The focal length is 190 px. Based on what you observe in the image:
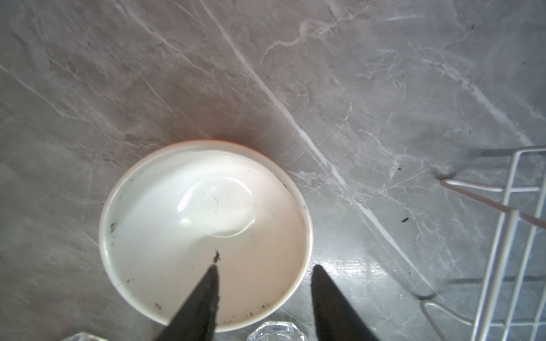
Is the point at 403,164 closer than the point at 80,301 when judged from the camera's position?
Yes

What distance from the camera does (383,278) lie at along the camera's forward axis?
18.0 centimetres

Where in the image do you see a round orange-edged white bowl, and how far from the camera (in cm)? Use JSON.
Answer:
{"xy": [203, 189], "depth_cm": 14.4}

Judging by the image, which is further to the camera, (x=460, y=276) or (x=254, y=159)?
(x=460, y=276)

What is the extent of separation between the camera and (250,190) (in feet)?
0.481

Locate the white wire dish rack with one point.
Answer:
(508, 189)

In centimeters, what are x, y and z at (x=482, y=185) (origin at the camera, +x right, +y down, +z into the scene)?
(16.3, 1.3, 14.4)

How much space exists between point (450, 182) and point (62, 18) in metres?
0.325

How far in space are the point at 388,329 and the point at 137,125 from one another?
0.294 meters

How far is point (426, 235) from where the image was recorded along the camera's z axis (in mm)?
171

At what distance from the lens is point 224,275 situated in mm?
139

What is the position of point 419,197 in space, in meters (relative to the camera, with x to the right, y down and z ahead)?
(0.132, 0.025, 0.164)

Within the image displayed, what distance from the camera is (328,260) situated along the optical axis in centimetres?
17.7

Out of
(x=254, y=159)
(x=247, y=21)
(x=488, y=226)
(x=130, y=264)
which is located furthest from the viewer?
(x=488, y=226)

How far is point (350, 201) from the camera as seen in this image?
0.542 feet

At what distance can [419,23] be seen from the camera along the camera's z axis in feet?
0.454

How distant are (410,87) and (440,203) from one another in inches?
3.82

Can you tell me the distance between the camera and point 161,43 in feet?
0.465

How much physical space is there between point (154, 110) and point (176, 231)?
8.9cm
